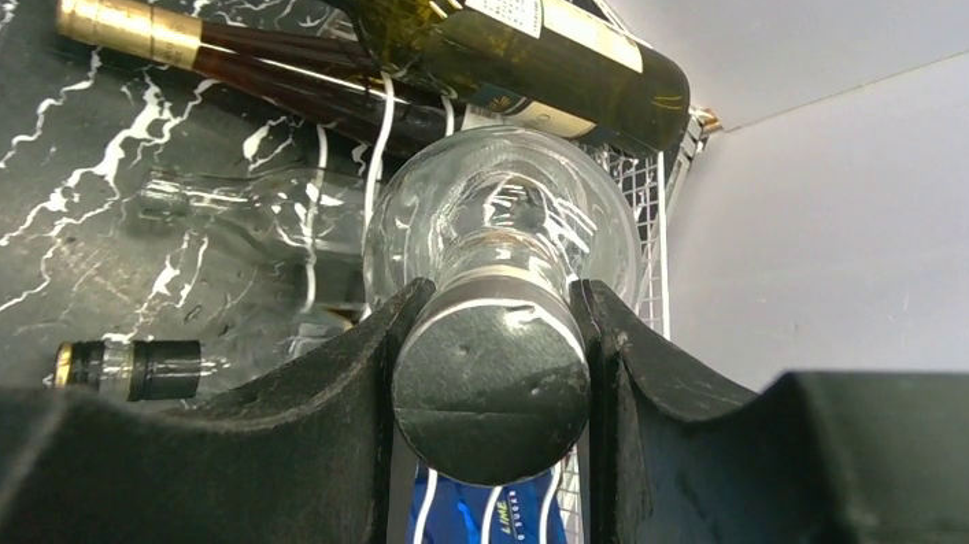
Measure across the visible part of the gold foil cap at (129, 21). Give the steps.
Real size: about 2.8 cm
Endpoints: (121, 51), (135, 0)
Size in the image = sqrt((135 - 121)^2 + (51 - 0)^2) = 53 px
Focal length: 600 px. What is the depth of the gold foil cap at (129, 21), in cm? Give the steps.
Distance = focal length * real size / size in the image = 600 * 2.8 / 53 = 31.7 cm
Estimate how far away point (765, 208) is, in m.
0.604
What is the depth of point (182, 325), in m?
0.338
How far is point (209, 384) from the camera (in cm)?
29.1
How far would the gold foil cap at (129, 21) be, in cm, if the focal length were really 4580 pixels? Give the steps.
Distance = focal length * real size / size in the image = 4580 * 2.8 / 53 = 242.0 cm
